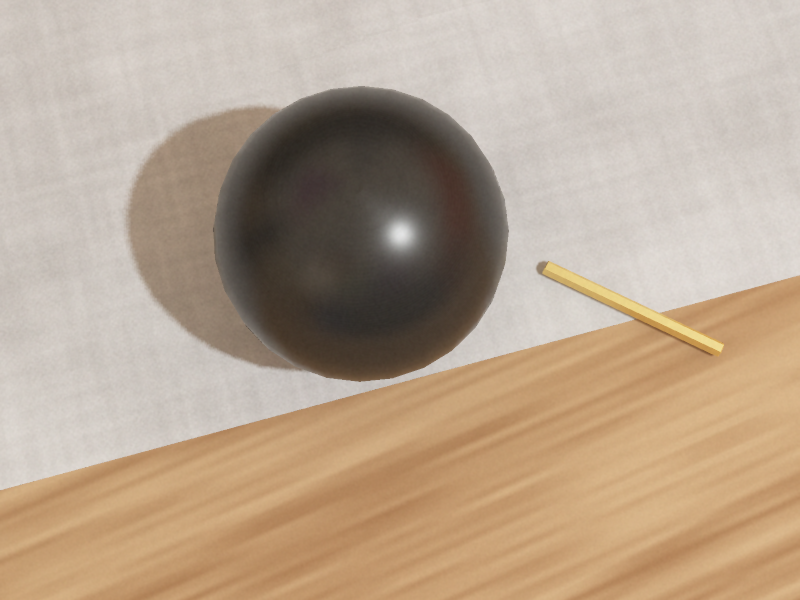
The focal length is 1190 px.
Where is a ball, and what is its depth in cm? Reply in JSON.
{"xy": [360, 233], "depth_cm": 23.8}
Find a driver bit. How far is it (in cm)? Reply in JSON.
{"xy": [633, 308], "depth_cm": 29.7}
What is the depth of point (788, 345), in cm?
29.8
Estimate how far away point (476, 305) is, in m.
0.26
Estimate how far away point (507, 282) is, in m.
0.30
